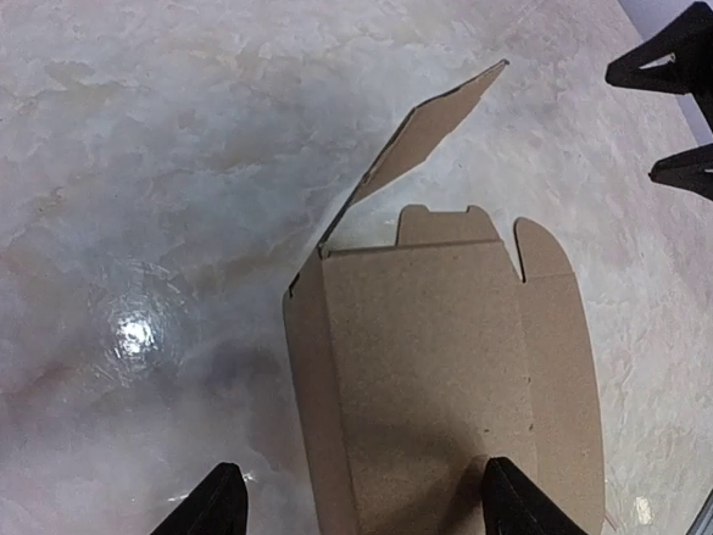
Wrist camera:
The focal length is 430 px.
Q1. Depth of the spot at pixel (x=475, y=384) from the viewer (centimetres)? Reply in plain English.
A1. 9.9 cm, roughly.

Q2. Which is the more faraway one, the spot at pixel (x=466, y=419) or the spot at pixel (x=98, y=279)? Reply in plain English.
A2. The more distant is the spot at pixel (x=98, y=279).

Q3. what is distance of the spot at pixel (x=451, y=412) to the camera
Use centimetres. Reply in plain English.
A3. Estimated at 9.5 cm.

